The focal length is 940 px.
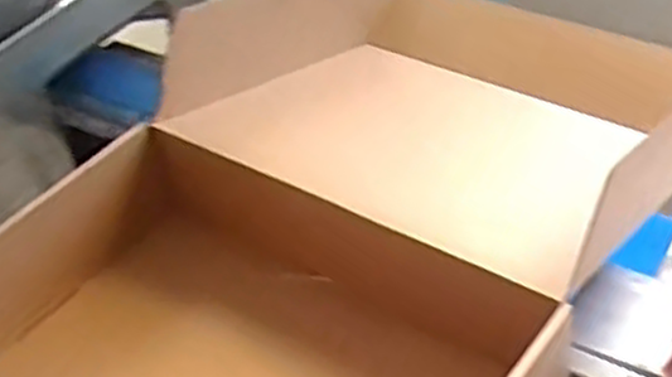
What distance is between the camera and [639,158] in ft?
1.768

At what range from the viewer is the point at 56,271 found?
0.715 m

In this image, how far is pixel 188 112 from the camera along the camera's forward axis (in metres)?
0.744

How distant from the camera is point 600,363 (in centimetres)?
56.2

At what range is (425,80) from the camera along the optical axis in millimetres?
803

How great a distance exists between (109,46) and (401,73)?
0.791 metres

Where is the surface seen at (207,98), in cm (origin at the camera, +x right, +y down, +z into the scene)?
(-10.3, -7.4, 78.7)

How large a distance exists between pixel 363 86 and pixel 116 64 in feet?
2.667

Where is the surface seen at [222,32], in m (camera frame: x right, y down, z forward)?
(-0.088, -0.124, 0.757)

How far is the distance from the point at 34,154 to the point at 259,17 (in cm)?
78.0

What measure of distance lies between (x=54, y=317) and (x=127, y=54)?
0.883 m

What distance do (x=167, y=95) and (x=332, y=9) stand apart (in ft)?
0.625

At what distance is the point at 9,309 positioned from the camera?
2.277 ft

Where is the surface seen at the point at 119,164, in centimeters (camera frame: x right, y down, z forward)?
(-15.6, -1.8, 71.6)

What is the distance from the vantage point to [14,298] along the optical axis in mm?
695

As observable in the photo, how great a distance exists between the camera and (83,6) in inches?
56.19

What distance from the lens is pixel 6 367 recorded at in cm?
70.2
